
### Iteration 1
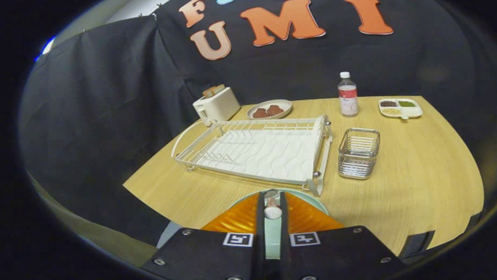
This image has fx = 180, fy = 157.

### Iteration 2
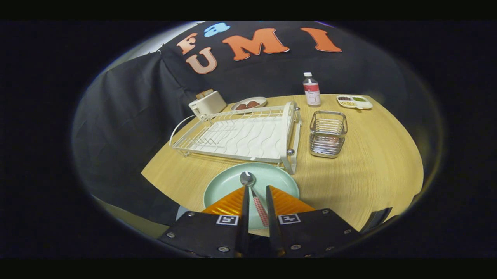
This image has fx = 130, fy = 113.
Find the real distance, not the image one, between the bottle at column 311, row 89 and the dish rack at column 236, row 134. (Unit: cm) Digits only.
34.0
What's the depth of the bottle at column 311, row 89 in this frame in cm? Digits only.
39.1
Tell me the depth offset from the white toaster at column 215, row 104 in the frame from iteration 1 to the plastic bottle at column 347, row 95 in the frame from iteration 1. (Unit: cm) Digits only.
-27.2
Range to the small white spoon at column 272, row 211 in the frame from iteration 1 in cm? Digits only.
11.3
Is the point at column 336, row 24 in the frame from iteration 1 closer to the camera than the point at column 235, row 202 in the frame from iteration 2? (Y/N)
N
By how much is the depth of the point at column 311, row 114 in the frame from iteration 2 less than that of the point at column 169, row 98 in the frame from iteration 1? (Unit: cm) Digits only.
71.7
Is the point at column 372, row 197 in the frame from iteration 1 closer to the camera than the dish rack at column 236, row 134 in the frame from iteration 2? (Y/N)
Y
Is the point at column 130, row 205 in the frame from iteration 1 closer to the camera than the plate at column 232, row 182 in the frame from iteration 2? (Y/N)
N
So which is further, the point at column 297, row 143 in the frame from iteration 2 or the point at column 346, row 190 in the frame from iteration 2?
point at column 297, row 143 in the frame from iteration 2
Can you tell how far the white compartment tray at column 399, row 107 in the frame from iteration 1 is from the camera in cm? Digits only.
41.6
